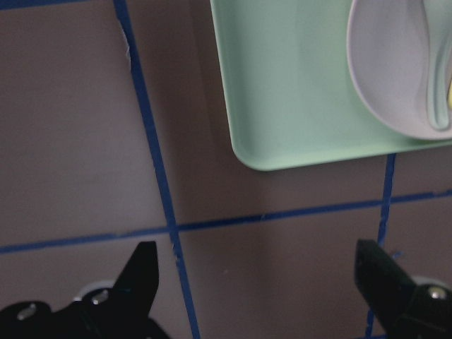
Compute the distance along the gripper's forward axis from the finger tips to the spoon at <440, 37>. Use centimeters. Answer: 15.7 centimetres
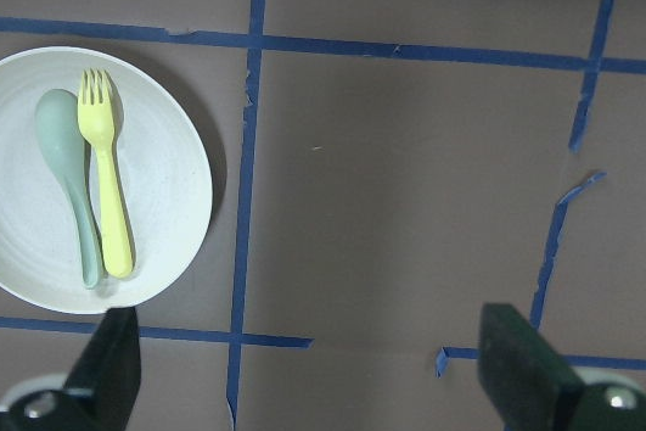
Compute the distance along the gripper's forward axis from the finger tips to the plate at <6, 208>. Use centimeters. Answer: 26.5 centimetres
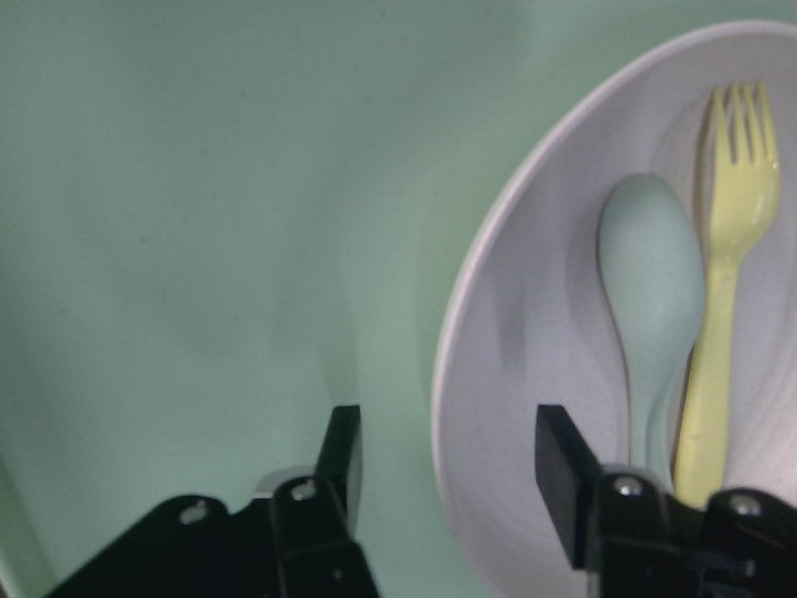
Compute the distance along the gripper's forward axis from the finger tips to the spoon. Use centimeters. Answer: 2.4 centimetres
